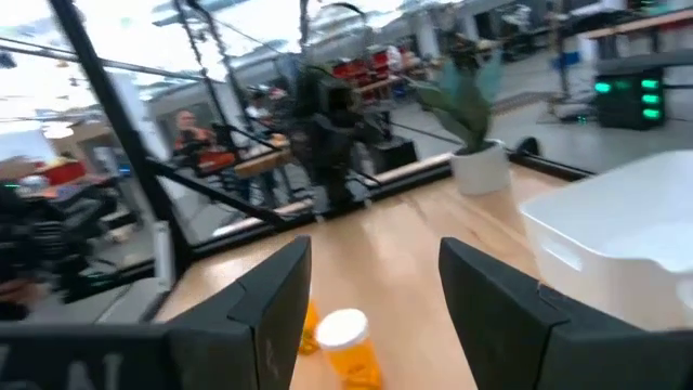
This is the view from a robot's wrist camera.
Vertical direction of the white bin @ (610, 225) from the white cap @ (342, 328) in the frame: up
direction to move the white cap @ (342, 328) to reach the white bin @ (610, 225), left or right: right
